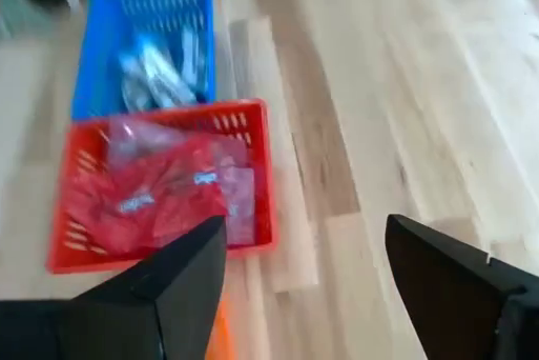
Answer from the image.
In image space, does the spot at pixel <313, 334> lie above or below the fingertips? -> below
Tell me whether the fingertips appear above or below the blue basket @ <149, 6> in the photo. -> below
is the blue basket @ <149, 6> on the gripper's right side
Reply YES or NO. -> NO
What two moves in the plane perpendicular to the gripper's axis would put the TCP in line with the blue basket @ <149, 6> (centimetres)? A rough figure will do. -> left 14, up 9
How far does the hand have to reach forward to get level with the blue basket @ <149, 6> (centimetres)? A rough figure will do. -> 28
